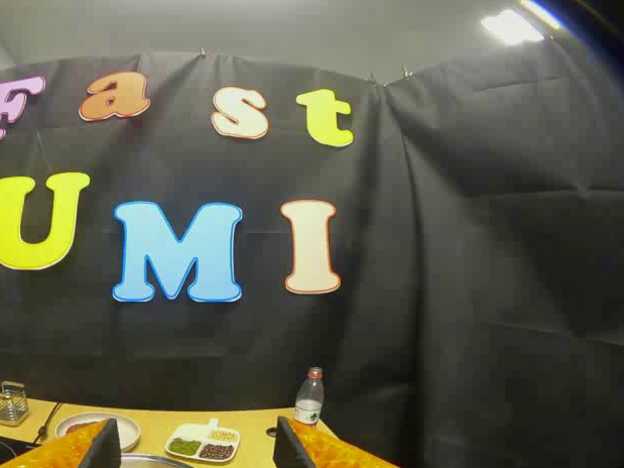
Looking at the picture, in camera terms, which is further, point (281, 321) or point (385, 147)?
point (385, 147)

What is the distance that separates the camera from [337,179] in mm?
979

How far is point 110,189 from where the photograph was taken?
73.1 centimetres

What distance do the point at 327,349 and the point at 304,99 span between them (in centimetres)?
88.3

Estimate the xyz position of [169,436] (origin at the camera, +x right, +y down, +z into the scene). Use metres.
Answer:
(-0.294, 0.527, 0.551)

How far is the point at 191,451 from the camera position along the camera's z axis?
19.37 inches

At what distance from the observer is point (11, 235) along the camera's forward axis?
1.939 ft

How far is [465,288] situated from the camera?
0.85 meters

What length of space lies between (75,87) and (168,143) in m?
0.42

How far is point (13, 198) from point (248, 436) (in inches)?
38.34

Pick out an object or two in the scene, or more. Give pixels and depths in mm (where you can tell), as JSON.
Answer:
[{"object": "divided dish", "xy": [206, 443], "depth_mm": 536}, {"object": "bottle", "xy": [309, 397], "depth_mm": 625}, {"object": "glass cup", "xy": [9, 402]}]

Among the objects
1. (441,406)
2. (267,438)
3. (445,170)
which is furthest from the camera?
(445,170)

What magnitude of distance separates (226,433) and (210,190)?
0.71m

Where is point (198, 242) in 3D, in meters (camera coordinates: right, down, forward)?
(-0.291, 0.022, 0.794)

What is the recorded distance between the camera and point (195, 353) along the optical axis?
74.4 cm

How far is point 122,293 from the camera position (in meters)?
0.69

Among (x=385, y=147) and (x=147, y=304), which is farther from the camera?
(x=385, y=147)

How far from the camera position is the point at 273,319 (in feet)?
2.75
